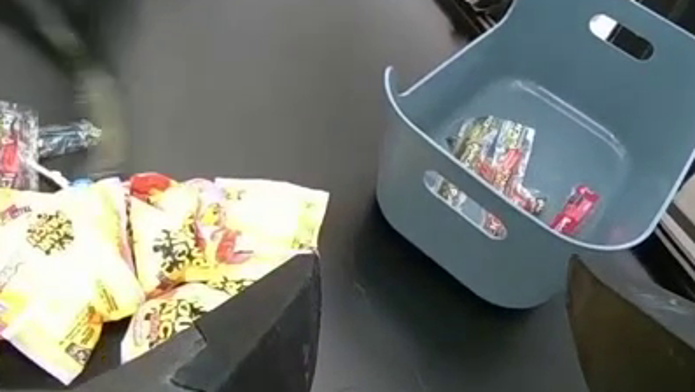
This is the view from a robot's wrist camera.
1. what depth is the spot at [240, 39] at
20.7 inches
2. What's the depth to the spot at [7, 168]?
14.5 inches
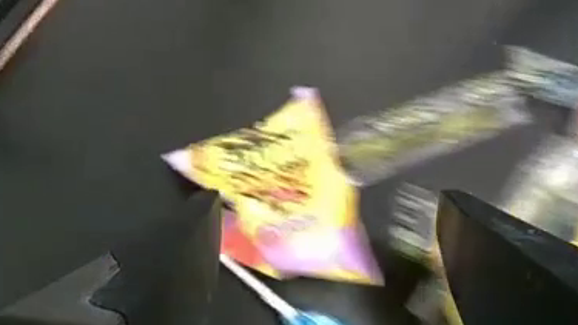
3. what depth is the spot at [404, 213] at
8.5 inches
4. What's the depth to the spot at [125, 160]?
7.7 inches
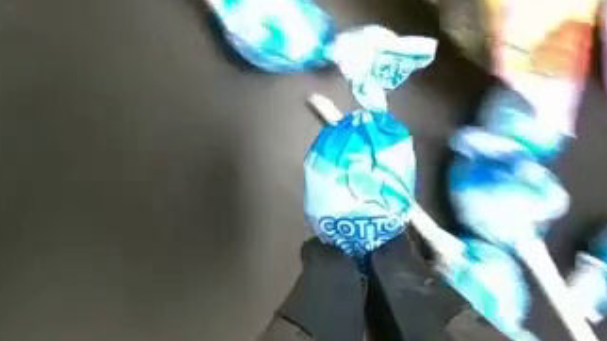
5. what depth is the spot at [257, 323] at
6.2 inches
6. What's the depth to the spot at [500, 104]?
6.1 inches
